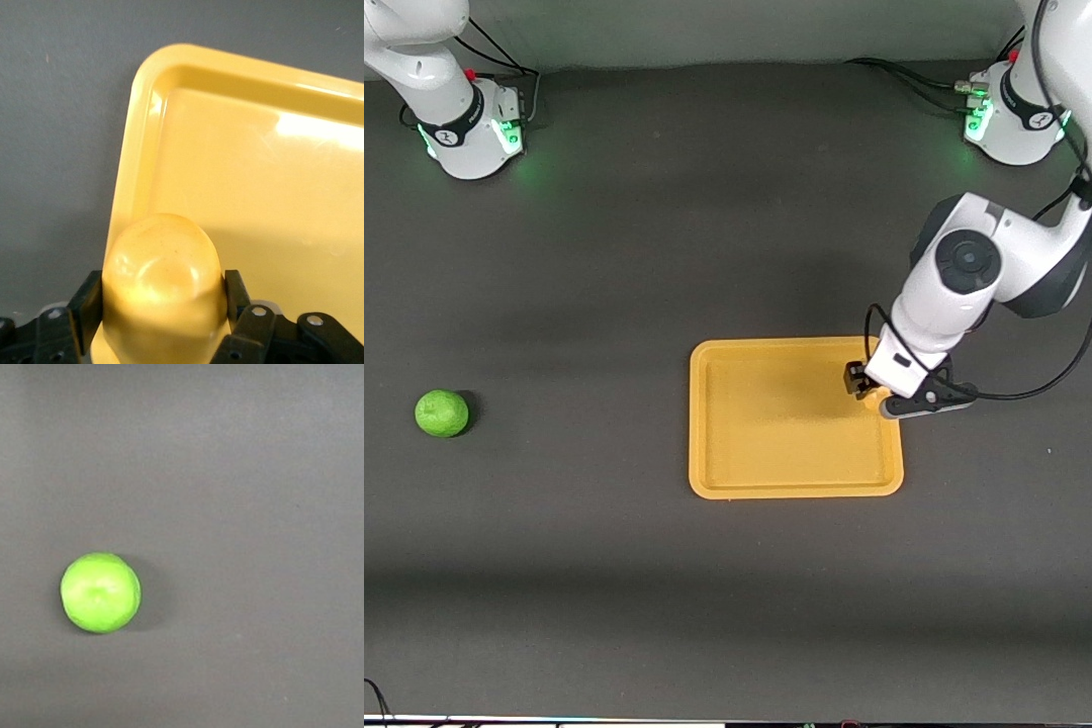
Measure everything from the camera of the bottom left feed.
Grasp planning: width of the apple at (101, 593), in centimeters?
approx. 7.8 centimeters
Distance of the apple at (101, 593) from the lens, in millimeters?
approx. 517 millimeters
